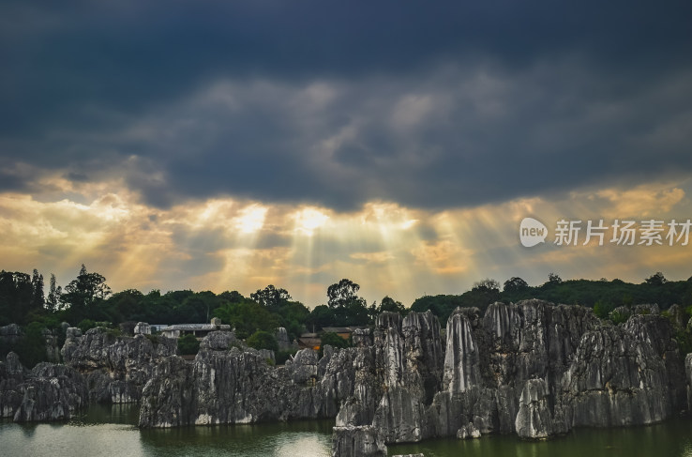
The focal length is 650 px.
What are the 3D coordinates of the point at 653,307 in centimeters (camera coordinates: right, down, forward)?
(2907, 746, 6114)

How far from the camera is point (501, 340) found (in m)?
41.8

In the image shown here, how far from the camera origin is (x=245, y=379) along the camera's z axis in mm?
48021

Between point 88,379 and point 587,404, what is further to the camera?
point 88,379

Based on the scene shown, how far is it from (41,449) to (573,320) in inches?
1338

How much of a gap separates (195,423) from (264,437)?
8057 millimetres

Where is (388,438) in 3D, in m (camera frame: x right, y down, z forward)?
(2.36, 11.60, 35.76)

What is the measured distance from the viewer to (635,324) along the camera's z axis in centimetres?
4330

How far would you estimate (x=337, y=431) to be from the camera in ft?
102

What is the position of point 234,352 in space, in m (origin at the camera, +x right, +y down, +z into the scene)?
(-8.86, 9.88, 51.86)

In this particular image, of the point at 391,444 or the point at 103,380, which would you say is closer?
the point at 391,444

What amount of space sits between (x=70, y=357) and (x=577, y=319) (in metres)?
58.2

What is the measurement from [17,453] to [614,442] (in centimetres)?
3275

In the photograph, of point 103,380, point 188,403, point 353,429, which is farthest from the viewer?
point 103,380

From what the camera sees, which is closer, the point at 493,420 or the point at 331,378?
the point at 493,420

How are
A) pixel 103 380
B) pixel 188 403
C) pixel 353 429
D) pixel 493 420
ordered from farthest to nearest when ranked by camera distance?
pixel 103 380 → pixel 188 403 → pixel 493 420 → pixel 353 429

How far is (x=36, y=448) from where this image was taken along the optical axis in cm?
3859

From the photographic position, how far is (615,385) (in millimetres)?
38167

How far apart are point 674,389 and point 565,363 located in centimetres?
709

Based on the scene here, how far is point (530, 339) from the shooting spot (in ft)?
136

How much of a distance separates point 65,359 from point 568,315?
6059 cm

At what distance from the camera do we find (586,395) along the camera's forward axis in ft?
126

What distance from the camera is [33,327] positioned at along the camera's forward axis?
3116 inches
